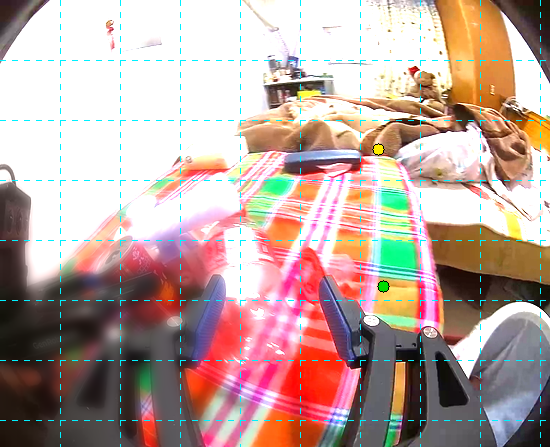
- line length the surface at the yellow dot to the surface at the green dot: 43.4 cm
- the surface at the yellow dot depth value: 46.9 cm
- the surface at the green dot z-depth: 16.9 cm
